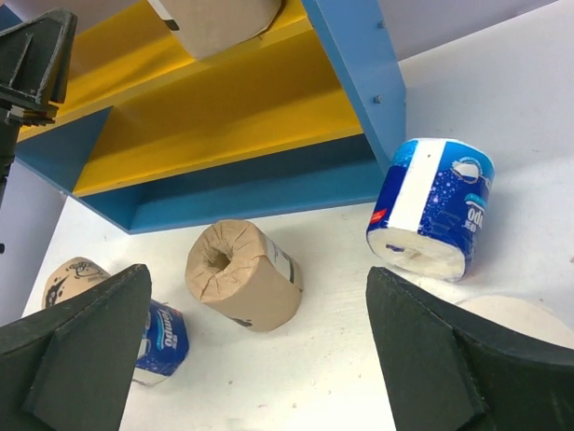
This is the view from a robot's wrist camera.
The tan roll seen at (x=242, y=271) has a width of 9.9 centimeters.
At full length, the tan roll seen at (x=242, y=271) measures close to 14.8 centimeters.
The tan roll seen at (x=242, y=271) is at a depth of 43.6 centimeters.
